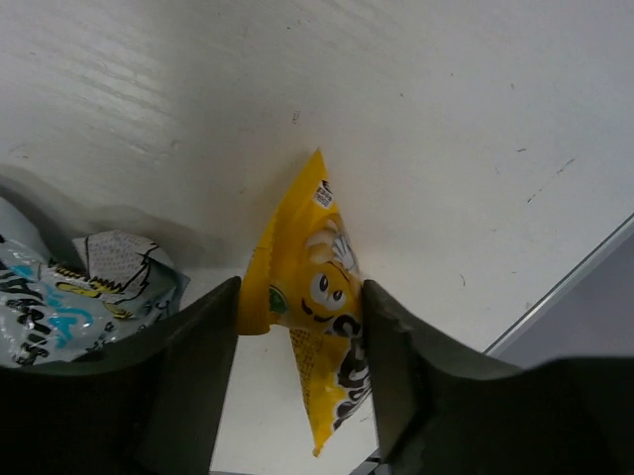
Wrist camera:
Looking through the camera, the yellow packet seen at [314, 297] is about 12.6 centimetres away.
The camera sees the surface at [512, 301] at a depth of 20.2 centimetres.
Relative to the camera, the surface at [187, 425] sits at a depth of 8.4 centimetres.
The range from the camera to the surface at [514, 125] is 14.1 centimetres.
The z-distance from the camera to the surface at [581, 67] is 13.2 centimetres.
